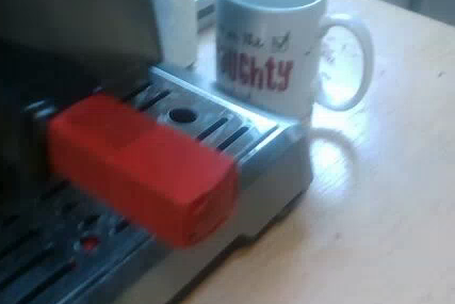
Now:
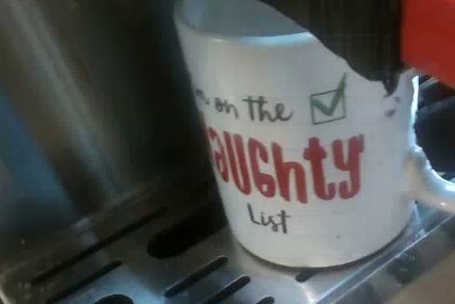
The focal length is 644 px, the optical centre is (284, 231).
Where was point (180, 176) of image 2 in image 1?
out of view
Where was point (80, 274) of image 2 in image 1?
out of view
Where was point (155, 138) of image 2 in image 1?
out of view
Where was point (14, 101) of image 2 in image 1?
out of view
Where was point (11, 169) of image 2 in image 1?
out of view
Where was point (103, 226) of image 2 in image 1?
out of view
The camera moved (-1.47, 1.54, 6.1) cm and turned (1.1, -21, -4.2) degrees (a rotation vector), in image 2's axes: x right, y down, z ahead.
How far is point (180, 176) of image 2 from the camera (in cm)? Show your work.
Same point in image 1: out of view, so can't triangulate
Estimated depth ≈ 30.1 cm
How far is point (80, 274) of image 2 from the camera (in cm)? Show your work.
Same point in image 1: out of view, so can't triangulate
Estimated depth ≈ 26.2 cm
